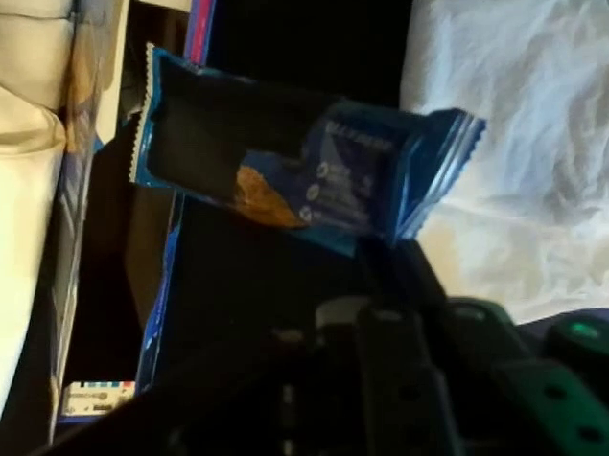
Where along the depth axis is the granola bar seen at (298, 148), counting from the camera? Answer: 17.0 cm.
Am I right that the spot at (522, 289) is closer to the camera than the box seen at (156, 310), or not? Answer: No.
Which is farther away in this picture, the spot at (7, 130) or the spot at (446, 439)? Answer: The spot at (7, 130).
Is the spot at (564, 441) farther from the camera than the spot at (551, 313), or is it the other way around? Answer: The spot at (551, 313).
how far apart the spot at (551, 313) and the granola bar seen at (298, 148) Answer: 45.9 cm.
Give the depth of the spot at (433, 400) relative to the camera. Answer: 9.8 cm.
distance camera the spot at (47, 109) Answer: 36.6 cm.
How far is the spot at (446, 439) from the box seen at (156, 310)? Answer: 19.4 cm.
